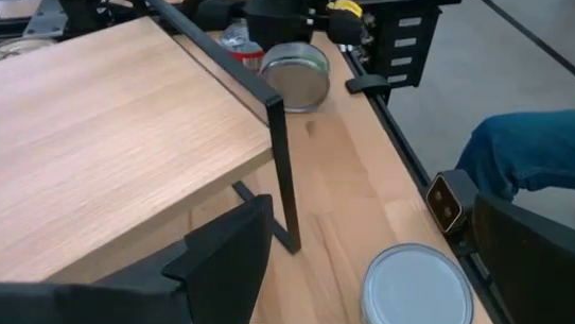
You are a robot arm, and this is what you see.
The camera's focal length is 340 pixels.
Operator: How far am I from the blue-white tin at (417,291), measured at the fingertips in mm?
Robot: 189 mm
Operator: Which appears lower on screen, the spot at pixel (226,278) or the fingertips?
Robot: the spot at pixel (226,278)
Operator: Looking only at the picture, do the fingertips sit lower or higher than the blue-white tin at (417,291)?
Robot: higher
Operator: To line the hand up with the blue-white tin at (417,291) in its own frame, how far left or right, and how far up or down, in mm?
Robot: right 52 mm, down 137 mm
